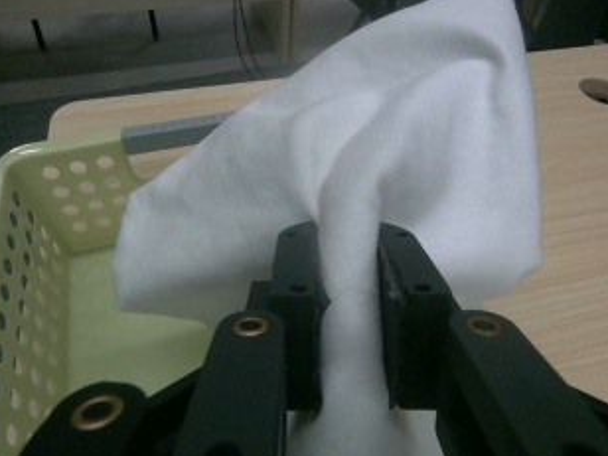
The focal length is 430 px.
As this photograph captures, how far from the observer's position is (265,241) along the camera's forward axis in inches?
4.86

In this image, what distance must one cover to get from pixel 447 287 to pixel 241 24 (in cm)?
200.1

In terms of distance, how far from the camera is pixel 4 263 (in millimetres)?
205

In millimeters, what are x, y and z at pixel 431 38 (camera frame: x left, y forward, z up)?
(-42, 142, 63)

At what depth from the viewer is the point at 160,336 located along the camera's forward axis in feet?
0.845

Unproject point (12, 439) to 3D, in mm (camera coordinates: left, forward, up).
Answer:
(122, 176, -88)

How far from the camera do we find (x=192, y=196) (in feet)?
0.468

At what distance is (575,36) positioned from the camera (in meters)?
1.139

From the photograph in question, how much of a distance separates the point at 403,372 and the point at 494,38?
115 millimetres

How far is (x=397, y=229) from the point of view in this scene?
10.0cm

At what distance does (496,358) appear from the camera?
2.45 inches

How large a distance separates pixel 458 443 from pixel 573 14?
1.396m

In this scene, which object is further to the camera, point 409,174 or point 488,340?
point 409,174

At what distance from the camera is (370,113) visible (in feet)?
0.426

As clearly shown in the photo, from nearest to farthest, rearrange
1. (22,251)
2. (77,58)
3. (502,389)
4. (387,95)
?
1. (502,389)
2. (387,95)
3. (22,251)
4. (77,58)

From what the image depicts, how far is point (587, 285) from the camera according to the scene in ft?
0.981

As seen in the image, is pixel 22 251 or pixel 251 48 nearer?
pixel 22 251

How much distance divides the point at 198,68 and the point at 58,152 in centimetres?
152.4

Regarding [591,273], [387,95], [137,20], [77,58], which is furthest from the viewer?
[137,20]

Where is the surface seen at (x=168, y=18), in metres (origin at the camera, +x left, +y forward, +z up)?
(0.580, 1.835, 0.899)

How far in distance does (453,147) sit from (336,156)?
0.110 ft

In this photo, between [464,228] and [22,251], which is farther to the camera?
[22,251]

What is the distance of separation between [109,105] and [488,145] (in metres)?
0.371
